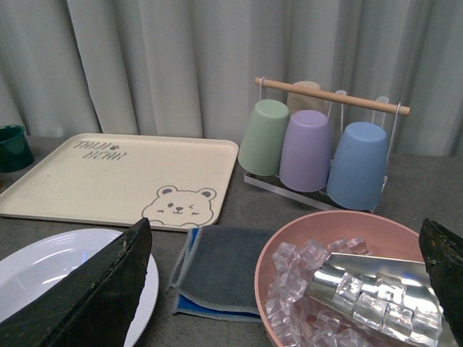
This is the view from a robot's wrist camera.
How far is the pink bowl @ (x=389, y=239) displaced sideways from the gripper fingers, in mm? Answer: 148 mm to the right
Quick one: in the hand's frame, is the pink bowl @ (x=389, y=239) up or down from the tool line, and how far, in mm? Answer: 202 mm down
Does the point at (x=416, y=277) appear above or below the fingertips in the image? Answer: below
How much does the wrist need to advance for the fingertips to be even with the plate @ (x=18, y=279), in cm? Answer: ~19.0 cm
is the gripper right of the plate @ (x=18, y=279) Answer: yes
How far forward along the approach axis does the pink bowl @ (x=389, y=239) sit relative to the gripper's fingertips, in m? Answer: ~0.198 m
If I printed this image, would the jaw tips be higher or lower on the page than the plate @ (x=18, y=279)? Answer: higher
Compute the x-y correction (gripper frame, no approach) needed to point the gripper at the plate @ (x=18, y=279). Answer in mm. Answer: 295 mm to the left and 262 mm down
